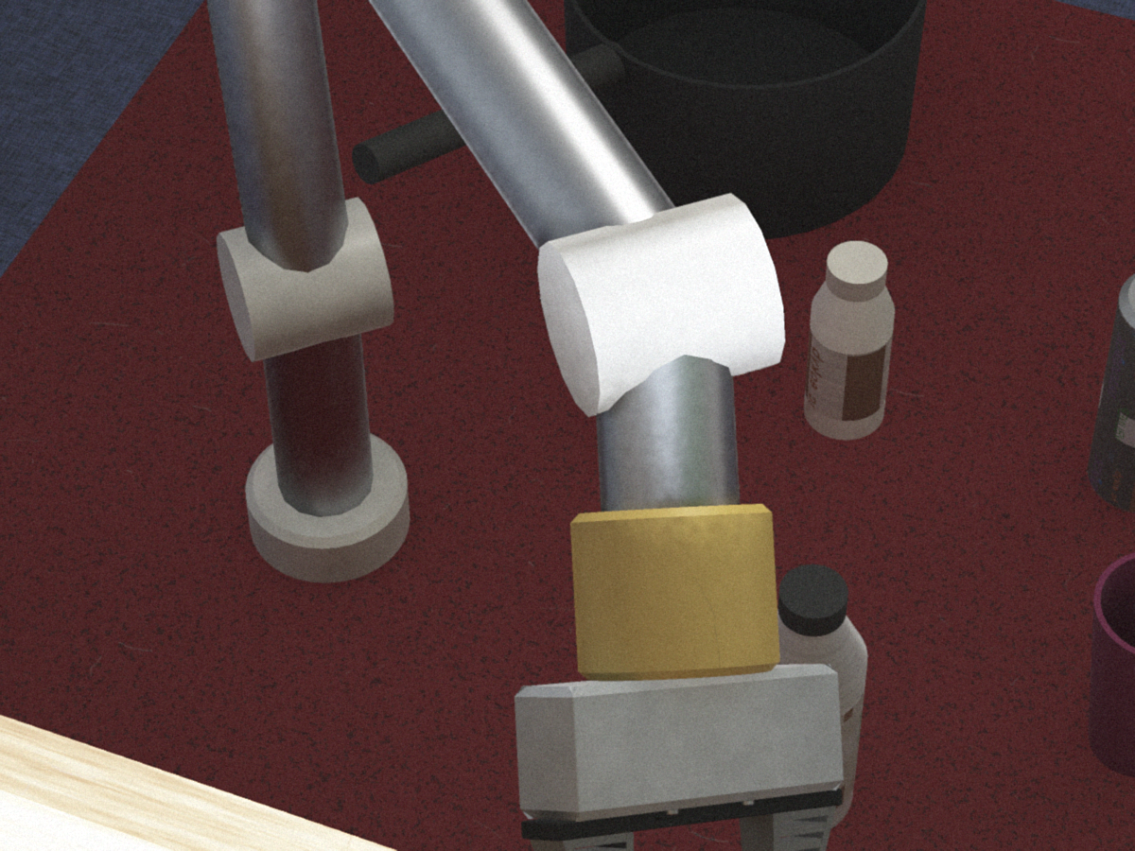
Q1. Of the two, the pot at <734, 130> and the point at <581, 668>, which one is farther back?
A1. the pot at <734, 130>

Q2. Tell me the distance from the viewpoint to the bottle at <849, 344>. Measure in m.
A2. around 1.52 metres

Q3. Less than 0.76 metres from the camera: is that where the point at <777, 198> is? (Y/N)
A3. N

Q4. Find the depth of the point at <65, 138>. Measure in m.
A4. around 2.63 metres

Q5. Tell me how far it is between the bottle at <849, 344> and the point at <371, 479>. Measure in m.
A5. around 0.25 metres

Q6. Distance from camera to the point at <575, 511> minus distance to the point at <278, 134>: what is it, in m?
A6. around 0.22 metres

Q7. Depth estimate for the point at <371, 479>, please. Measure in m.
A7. around 1.51 metres

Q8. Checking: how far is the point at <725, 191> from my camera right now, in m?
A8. around 1.65 metres

